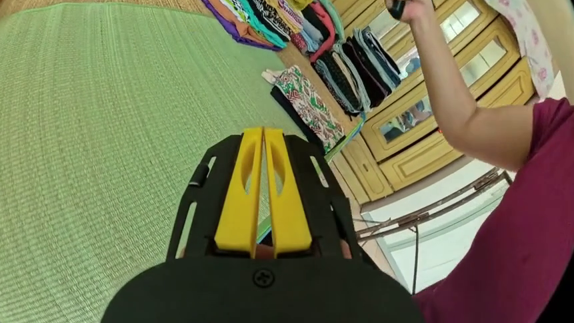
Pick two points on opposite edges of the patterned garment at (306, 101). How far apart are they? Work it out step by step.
Real span ≈ 42.2 cm
Edges: (284, 71), (337, 144)
Apparent span = sqrt((337 - 284)^2 + (144 - 71)^2) = 90 px
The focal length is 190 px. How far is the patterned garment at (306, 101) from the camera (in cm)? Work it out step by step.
Depth = focal length * real span / apparent span = 190 * 42.2 / 90 = 89.1 cm
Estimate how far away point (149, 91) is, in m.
0.425
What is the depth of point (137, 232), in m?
0.262
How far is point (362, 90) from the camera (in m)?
1.231
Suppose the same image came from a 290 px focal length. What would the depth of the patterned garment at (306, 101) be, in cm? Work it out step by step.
Depth = focal length * real span / apparent span = 290 * 42.2 / 90 = 136.0 cm
